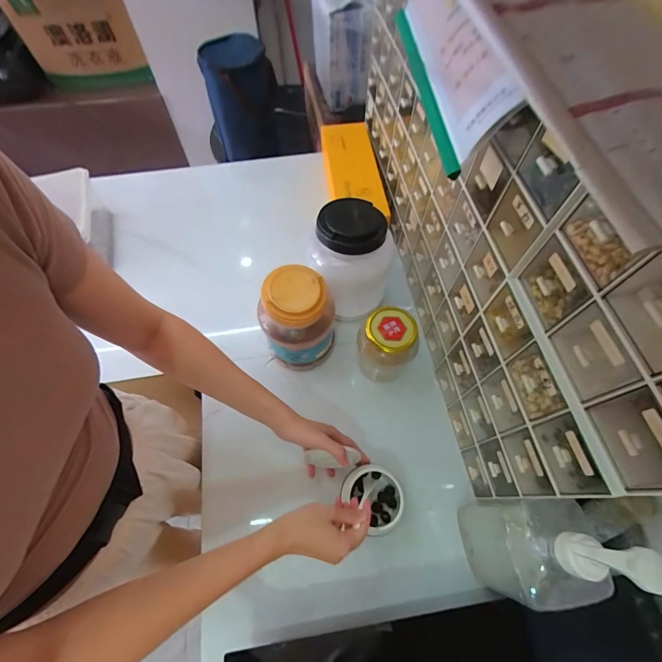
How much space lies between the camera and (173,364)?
45.4cm

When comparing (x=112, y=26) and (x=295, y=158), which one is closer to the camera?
(x=295, y=158)

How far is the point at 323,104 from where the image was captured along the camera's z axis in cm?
115.3

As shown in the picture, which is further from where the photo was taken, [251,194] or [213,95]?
[251,194]

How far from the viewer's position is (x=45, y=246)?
26.2 centimetres

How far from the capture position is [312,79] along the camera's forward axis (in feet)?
3.828

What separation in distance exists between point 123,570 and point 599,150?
61.1 cm

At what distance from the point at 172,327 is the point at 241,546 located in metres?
0.281

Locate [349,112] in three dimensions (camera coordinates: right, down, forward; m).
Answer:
(0.062, -0.723, 1.109)

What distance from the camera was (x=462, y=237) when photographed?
519 millimetres

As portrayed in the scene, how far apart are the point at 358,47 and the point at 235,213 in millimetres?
675

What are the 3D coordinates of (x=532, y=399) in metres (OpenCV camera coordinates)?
(0.232, 0.078, 0.387)

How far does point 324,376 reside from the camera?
2.206 feet

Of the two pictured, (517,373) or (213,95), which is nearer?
(517,373)

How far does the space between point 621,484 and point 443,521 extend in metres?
0.331

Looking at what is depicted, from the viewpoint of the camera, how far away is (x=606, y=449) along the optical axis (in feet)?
0.993

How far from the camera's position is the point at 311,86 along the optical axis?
1.199 meters

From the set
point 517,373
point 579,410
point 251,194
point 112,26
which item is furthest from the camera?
point 112,26

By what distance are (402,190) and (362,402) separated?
453 millimetres

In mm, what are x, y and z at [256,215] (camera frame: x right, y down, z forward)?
(-286, -444, 1291)

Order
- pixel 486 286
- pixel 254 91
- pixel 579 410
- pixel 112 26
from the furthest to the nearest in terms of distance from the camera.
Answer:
pixel 112 26
pixel 254 91
pixel 486 286
pixel 579 410

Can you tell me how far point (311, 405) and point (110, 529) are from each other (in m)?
0.360

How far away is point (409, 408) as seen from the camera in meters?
0.642
